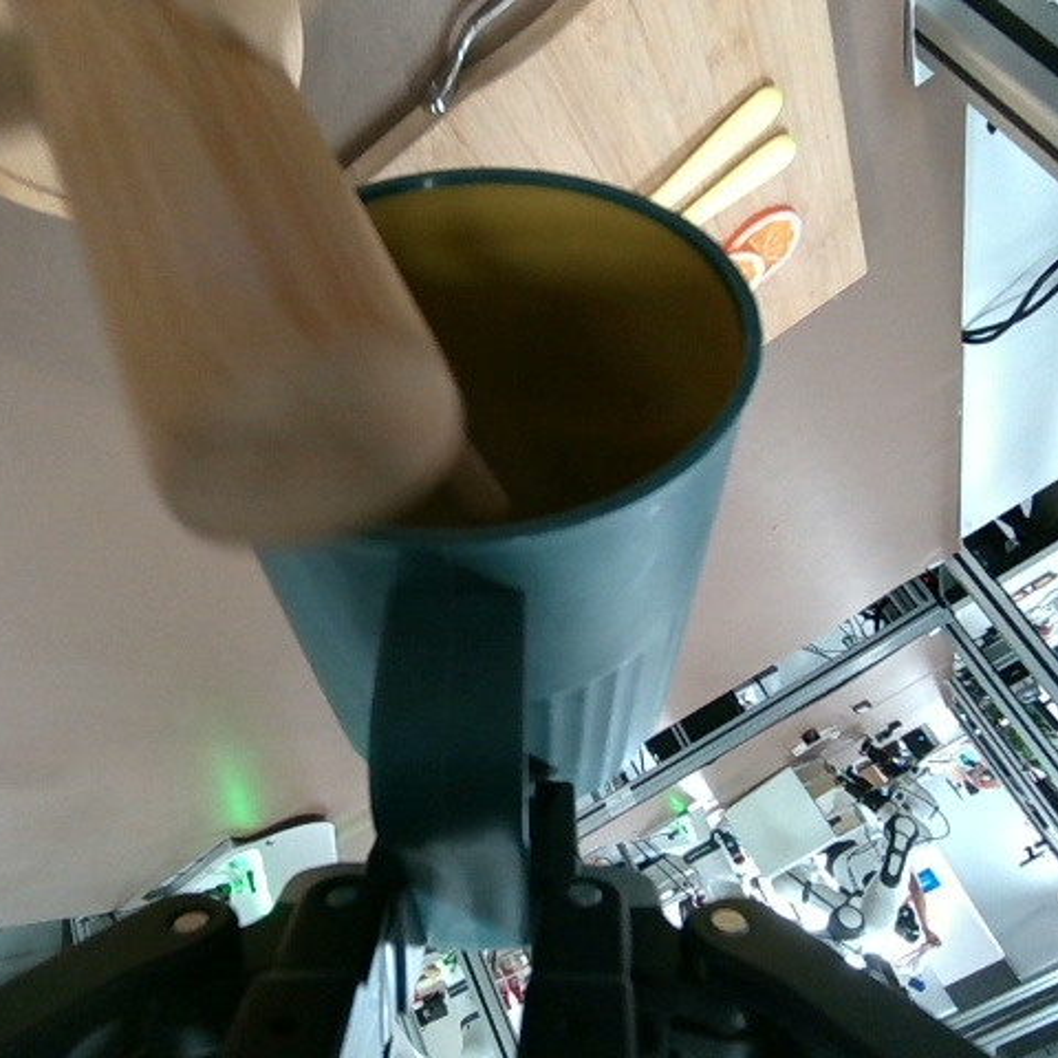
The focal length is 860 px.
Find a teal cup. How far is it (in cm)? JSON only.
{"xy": [492, 655], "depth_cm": 10.2}
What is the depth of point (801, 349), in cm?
69.3
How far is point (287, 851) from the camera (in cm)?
106.6
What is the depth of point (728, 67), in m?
0.40
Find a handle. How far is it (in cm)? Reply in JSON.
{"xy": [287, 375], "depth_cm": 9.1}
